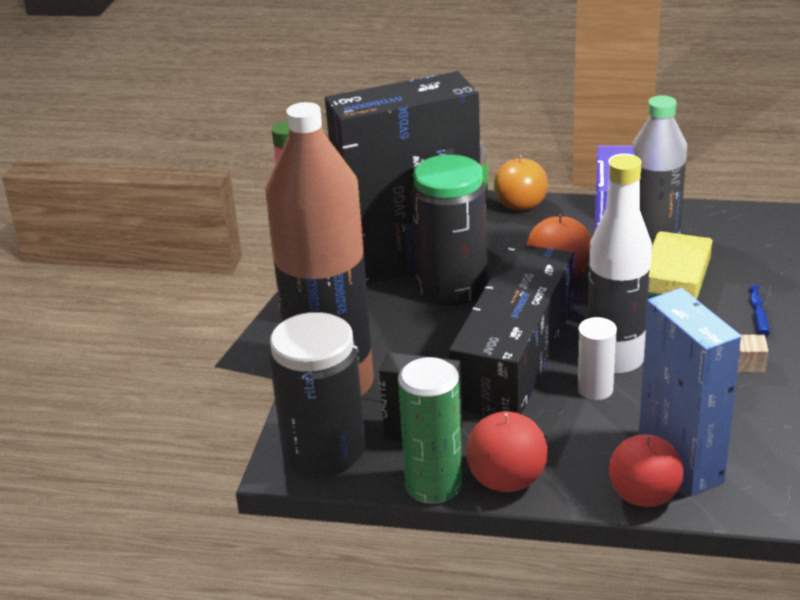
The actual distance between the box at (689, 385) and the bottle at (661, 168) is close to 0.4 m.
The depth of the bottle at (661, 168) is 1.5 m.
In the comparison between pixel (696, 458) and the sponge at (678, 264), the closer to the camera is pixel (696, 458).
